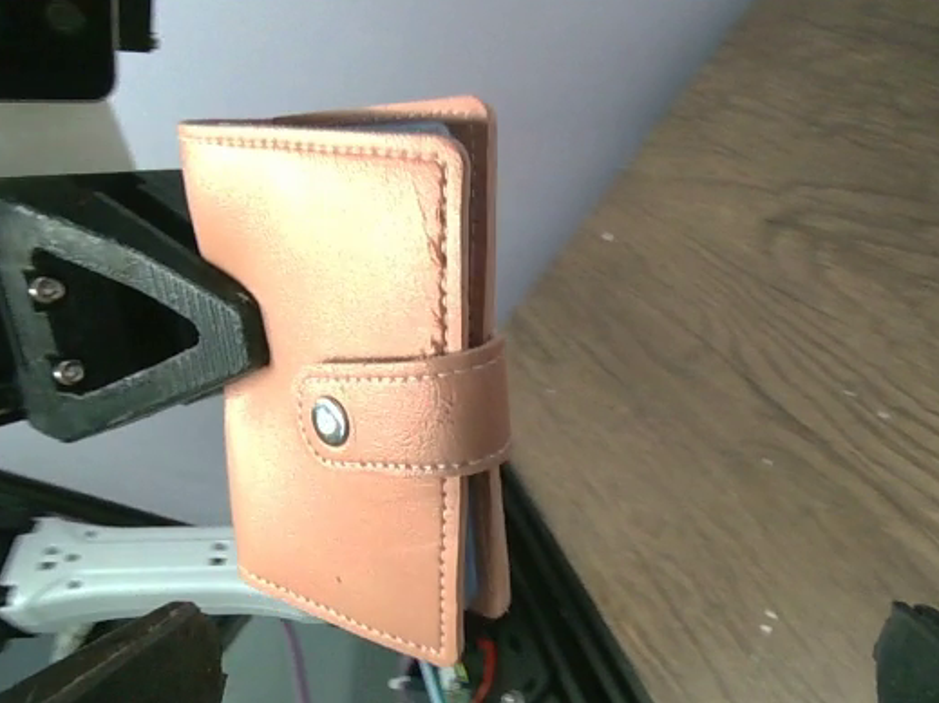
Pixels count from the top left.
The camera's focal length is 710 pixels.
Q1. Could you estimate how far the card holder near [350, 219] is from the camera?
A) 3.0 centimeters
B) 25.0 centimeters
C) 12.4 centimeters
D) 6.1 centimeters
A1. C

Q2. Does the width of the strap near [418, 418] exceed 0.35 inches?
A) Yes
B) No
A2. A

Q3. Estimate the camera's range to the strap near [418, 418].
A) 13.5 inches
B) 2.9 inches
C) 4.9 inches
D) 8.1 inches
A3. C

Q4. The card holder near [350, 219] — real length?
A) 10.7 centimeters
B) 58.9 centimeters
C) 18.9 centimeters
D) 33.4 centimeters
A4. A

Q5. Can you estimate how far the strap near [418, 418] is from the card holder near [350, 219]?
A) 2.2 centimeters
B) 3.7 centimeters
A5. B

